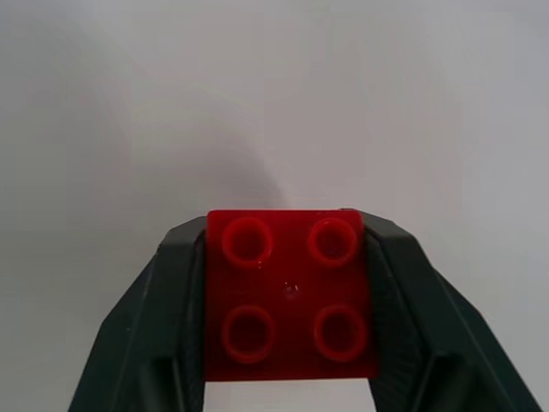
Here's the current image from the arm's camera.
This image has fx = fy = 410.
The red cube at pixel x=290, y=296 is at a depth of 8 centimeters.
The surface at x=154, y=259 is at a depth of 7 centimeters.
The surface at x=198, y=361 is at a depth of 7 centimeters.
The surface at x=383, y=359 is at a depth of 7 centimeters.
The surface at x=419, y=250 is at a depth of 7 centimeters.
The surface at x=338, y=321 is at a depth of 7 centimeters.
